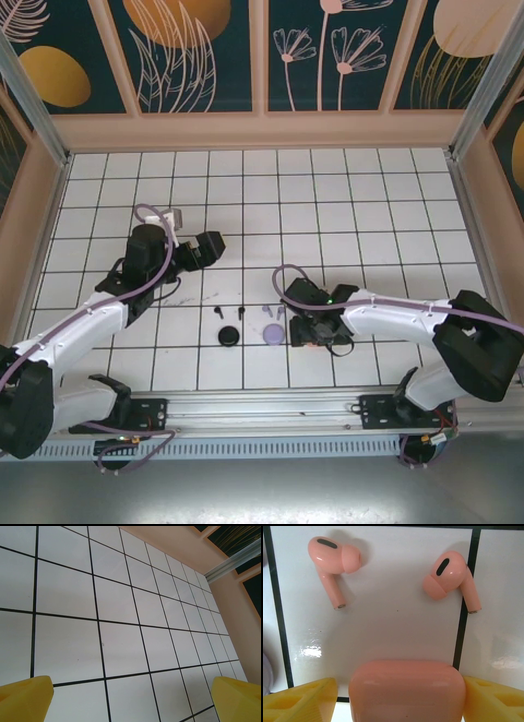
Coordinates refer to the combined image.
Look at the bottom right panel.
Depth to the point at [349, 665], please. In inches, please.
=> 3.7
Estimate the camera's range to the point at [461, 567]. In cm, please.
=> 6.6
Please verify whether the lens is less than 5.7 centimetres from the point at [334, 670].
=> Nope
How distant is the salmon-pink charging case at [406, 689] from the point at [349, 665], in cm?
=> 3.8
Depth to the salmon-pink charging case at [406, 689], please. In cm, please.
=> 7.6
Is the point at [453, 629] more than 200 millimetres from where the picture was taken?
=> Nope
